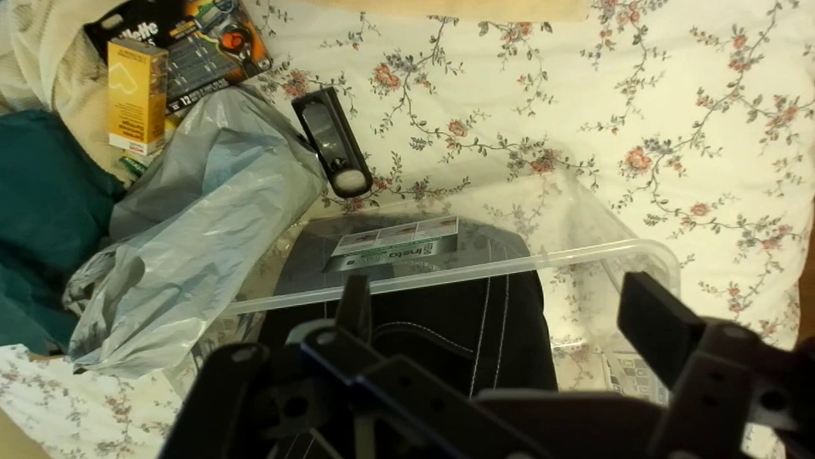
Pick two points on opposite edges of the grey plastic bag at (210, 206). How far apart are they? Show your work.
Actual size ≈ 36.0 cm
Opposite edges: (77, 368), (284, 117)
Apparent size = √((284 − 77)² + (368 − 117)²) = 325 px
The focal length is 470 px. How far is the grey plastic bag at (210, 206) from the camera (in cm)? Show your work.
Depth = focal length × actual size / apparent size = 470 × 36.0 / 325 = 52.1 cm
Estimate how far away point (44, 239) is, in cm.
56.4
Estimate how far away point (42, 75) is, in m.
0.548
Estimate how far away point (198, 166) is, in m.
0.593
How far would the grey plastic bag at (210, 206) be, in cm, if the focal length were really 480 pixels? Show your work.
Depth = focal length × actual size / apparent size = 480 × 36.0 / 325 = 53.2 cm
